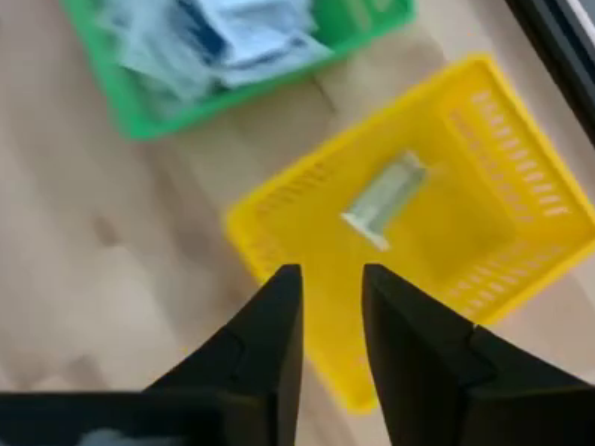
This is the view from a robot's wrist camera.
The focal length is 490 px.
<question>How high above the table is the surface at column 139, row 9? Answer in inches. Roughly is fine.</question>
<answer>2</answer>
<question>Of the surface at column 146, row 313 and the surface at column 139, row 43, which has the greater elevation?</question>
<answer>surface at column 139, row 43</answer>
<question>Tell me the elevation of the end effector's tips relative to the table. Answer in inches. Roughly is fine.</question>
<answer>7</answer>
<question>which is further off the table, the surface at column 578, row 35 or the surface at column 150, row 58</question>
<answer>surface at column 150, row 58</answer>
